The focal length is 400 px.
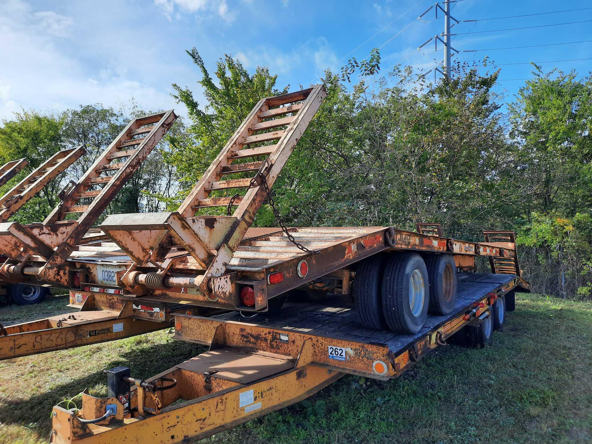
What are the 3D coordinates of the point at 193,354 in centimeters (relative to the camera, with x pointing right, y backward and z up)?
(-150, -581, -194)

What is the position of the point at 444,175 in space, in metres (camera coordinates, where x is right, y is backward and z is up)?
(4.98, -13.31, 1.55)

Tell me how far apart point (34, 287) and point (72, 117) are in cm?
1417

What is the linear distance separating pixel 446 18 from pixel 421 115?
36.3 feet

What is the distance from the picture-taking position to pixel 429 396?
434 centimetres

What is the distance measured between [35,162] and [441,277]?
20896mm

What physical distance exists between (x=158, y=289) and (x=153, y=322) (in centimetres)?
212

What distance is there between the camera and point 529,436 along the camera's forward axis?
358 centimetres

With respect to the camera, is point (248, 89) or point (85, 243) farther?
point (248, 89)

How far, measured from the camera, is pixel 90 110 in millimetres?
21625

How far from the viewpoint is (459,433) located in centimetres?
361

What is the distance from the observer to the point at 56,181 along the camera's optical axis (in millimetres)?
20469

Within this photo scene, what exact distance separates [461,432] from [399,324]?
107 centimetres

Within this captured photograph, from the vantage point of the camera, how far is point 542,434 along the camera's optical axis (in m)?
3.62

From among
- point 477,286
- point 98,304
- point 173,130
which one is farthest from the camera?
point 173,130

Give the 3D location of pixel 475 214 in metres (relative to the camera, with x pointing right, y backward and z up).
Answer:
(5.88, -13.04, 0.26)

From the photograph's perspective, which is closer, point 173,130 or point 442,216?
point 442,216

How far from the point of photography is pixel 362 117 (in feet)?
44.3

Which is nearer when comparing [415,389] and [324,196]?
[415,389]

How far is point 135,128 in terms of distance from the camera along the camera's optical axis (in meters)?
5.88

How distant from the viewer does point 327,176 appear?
13500mm

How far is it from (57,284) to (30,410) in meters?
1.33

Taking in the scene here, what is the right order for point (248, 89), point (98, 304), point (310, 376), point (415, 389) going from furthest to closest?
1. point (248, 89)
2. point (98, 304)
3. point (415, 389)
4. point (310, 376)
